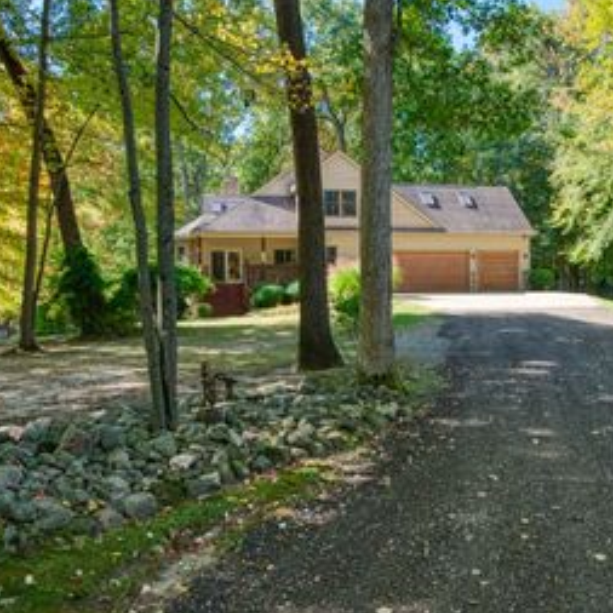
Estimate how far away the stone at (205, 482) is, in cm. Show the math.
Edges: (186, 488), (220, 479)
Real span ≈ 22.7 cm
Apparent span = √((220 − 186)² + (488 − 479)²) = 35 px
Focal length ≈ 630 px
Distance = focal length × real span / apparent span = 630 × 22.7 / 35 = 408.6 cm
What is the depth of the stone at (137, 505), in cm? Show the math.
Edges: (121, 505), (157, 505)
Real span ≈ 21.1 cm
Apparent span = 157 − 121 = 36 px
Distance = focal length × real span / apparent span = 630 × 21.1 / 36 = 369.2 cm
